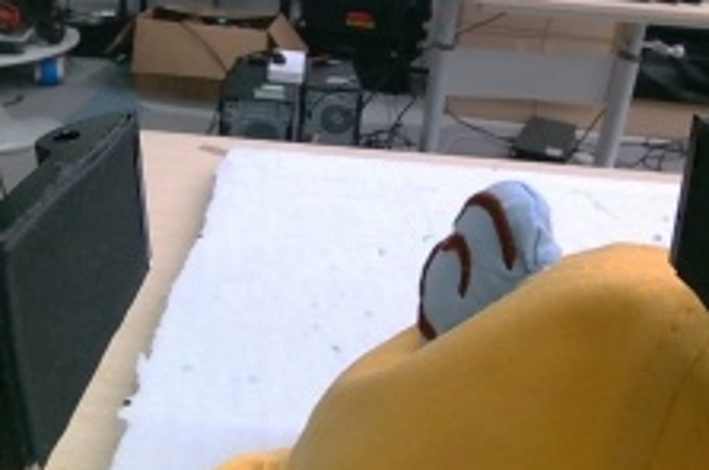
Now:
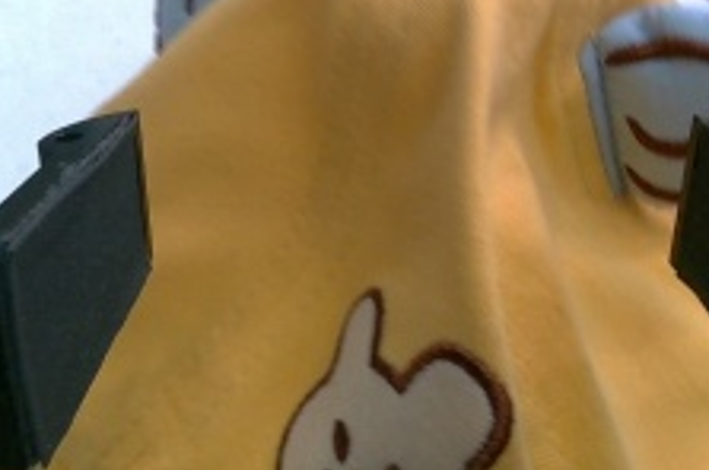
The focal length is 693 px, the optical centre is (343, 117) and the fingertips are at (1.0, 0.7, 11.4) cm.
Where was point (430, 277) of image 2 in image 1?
out of view
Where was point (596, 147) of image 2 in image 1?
out of view
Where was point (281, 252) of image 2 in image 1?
out of view
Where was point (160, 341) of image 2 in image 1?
out of view
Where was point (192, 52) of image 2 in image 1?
[474, 345]
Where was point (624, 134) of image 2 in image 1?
out of view
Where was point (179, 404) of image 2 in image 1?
out of view
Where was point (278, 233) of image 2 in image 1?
out of view
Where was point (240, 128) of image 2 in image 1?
[513, 435]
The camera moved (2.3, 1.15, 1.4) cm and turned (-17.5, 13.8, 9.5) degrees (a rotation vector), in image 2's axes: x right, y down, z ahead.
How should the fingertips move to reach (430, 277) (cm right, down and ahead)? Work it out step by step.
Match in image 1: out of view, so can't triangulate
Depth by eye: about 10.1 cm
Right of the camera = (x - centre x) * depth / focal length = (430 - 343) * 10.1 / 693 = 1.3 cm
Down from the camera = (y - centre y) * depth / focal length = (277 - 117) * 10.1 / 693 = 2.3 cm
Offset = (right, down, depth) - fingertips = (1.3, 2.3, 10.1) - (1.0, 0.7, 11.4) = (0.3, 1.6, -1.3) cm
Between the fingers? maybe
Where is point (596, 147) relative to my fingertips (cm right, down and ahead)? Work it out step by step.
Match in image 1: out of view, so can't triangulate
Depth by eye: about 13.1 cm
Right of the camera = (x - centre x) * depth / focal length = (596 - 343) * 13.1 / 693 = 4.8 cm
Down from the camera = (y - centre y) * depth / focal length = (147 - 117) * 13.1 / 693 = 0.6 cm
Offset = (right, down, depth) - fingertips = (4.8, 0.6, 13.1) - (1.0, 0.7, 11.4) = (3.8, -0.1, 1.7) cm
Between the fingers? no
